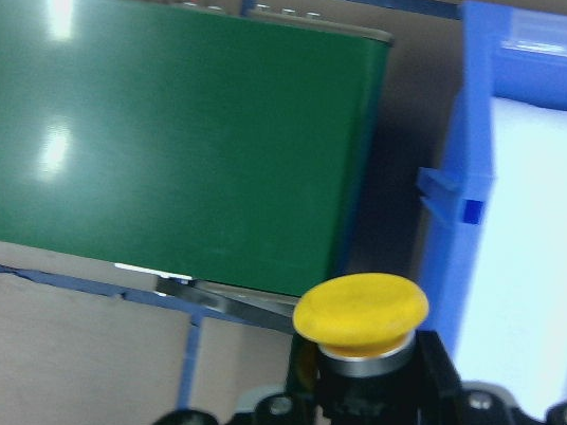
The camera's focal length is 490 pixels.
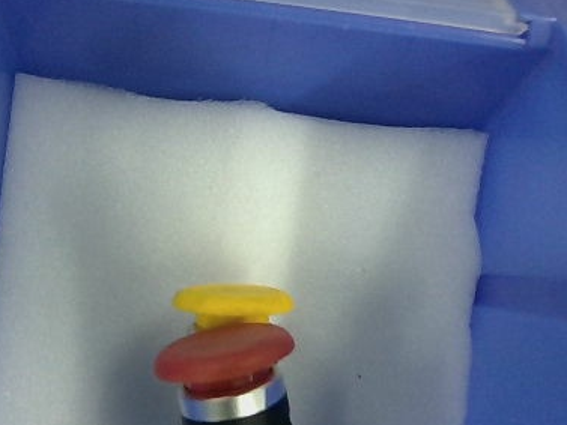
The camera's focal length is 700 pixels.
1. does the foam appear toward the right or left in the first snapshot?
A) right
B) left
A) right
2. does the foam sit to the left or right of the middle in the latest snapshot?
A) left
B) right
A) left
